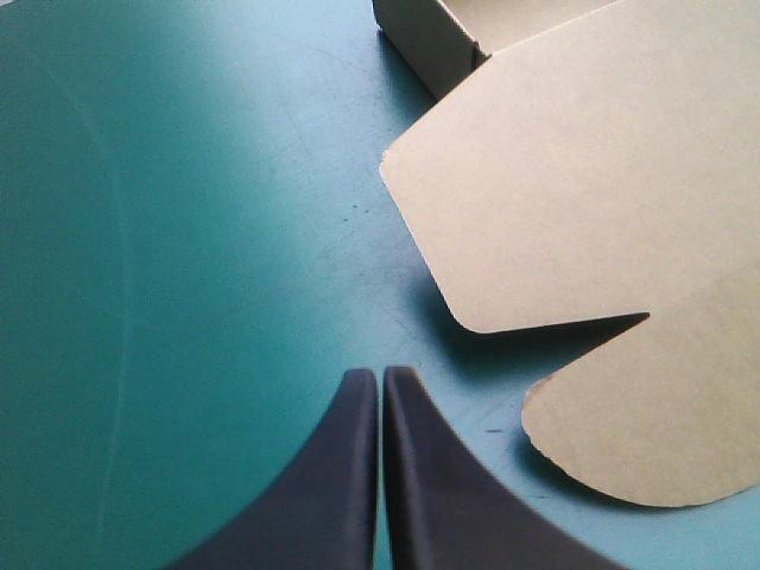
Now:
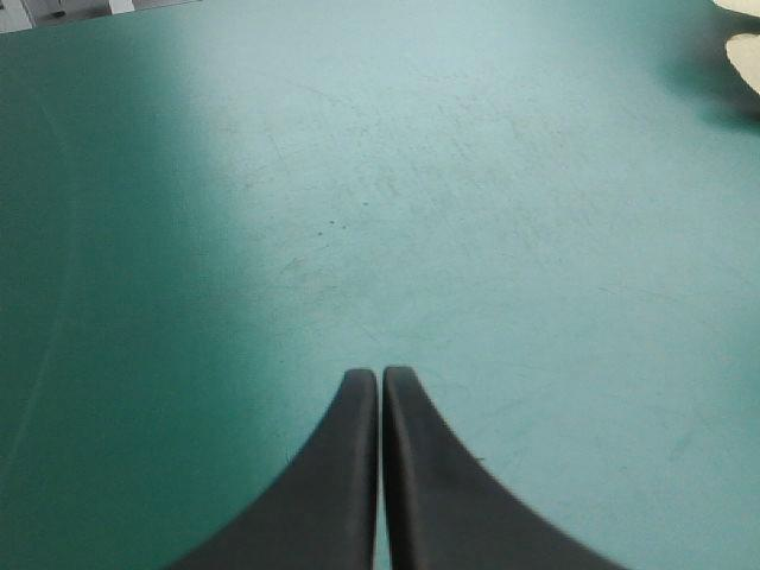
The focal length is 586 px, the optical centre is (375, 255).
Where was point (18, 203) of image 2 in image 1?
[66, 201]
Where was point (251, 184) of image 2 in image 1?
[275, 168]
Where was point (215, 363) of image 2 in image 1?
[267, 355]
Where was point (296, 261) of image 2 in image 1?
[325, 250]
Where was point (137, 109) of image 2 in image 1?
[155, 87]
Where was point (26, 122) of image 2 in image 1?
[54, 109]
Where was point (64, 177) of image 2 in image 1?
[102, 170]
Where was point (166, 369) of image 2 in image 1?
[226, 362]
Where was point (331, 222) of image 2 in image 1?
[354, 206]
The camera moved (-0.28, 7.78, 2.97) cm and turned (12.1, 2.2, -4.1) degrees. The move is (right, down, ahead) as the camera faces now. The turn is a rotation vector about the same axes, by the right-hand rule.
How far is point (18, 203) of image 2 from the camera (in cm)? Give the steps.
In image 1: (66, 201)
Lens distortion: small
With the camera's turn undone = (66, 201) rotated by (-12.1, -2.2, 4.1) degrees = (37, 302)
Parallax in y = 302 - 203 = 99 px
Pixels from centre = 302 - 255 = 47 px
Depth = (focal length * move down - pixels from centre * move ahead) / parallax = (586 * 7.78 - 47 * 2.97) / 99 = (4559.08 - 139.59) / 99 = 4419.49 / 99 = 44.6 cm
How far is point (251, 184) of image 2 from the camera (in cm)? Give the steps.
In image 1: (275, 168)
Lens distortion: small
With the camera's turn undone = (275, 168) rotated by (-12.1, -2.2, 4.1) degrees = (255, 284)
Parallax in y = 284 - 184 = 100 px
Pixels from centre = 284 - 255 = 29 px
Depth = (focal length * move down - pixels from centre * move ahead) / parallax = (586 * 7.78 - 29 * 2.97) / 100 = (4559.08 - 86.13) / 100 = 4472.95 / 100 = 44.7 cm
